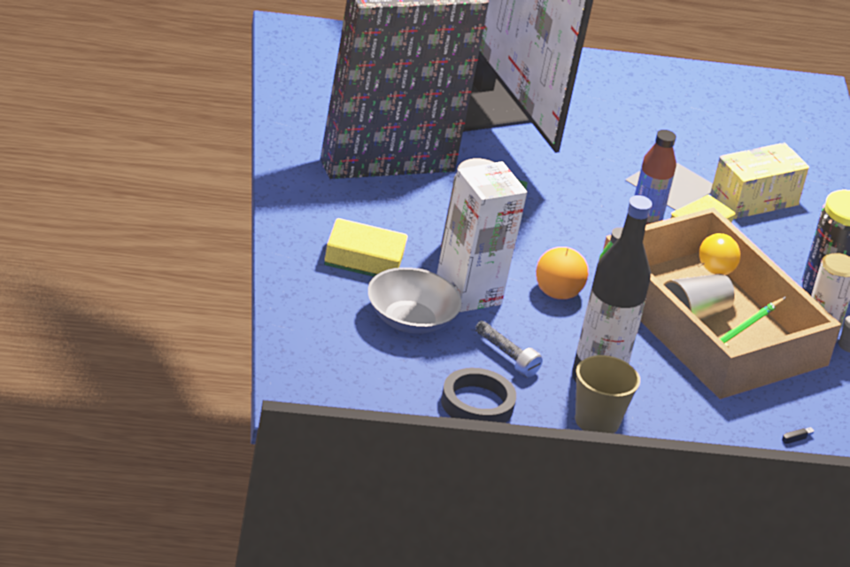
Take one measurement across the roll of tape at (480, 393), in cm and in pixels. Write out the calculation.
Physical size ≈ 10.2 cm
Edges: (442, 390), (516, 397)
Size in pixels = √((516 − 442)² + (397 − 390)²) = 74 px
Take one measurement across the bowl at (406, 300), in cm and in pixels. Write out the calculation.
Physical size ≈ 12.7 cm
Edges: (370, 300), (460, 300)
Size in pixels = 460 − 370 = 90 px
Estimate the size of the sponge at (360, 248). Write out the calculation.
Physical size ≈ 10.7 cm
Edges: (329, 241), (402, 258)
Size in pixels = √((402 − 329)² + (258 − 241)²) = 75 px
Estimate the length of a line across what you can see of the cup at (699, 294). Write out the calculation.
Physical size ≈ 6.3 cm
Edges: (697, 276), (702, 320)
Size in pixels = √((702 − 697)² + (320 − 276)²) = 44 px
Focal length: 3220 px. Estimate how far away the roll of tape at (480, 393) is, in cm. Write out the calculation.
Distance = focal length × physical size / size in pixels = 3220 × 10.2 / 74 = 443.8 cm
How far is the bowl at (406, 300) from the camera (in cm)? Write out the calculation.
Distance = focal length × physical size / size in pixels = 3220 × 12.7 / 90 = 454.4 cm
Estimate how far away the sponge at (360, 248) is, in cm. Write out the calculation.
Distance = focal length × physical size / size in pixels = 3220 × 10.7 / 75 = 459.4 cm
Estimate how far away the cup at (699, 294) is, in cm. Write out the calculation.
Distance = focal length × physical size / size in pixels = 3220 × 6.3 / 44 = 461.0 cm
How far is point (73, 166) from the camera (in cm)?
622.7
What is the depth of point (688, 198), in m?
4.878
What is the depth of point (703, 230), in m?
4.742
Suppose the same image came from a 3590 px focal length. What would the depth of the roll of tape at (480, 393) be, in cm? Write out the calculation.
Distance = focal length × physical size / size in pixels = 3590 × 10.2 / 74 = 494.8 cm
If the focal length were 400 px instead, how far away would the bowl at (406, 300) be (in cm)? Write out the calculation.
Distance = focal length × physical size / size in pixels = 400 × 12.7 / 90 = 56.4 cm
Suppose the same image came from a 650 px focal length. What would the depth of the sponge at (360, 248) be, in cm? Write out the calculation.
Distance = focal length × physical size / size in pixels = 650 × 10.7 / 75 = 92.7 cm
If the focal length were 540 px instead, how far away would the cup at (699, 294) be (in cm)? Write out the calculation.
Distance = focal length × physical size / size in pixels = 540 × 6.3 / 44 = 77.3 cm
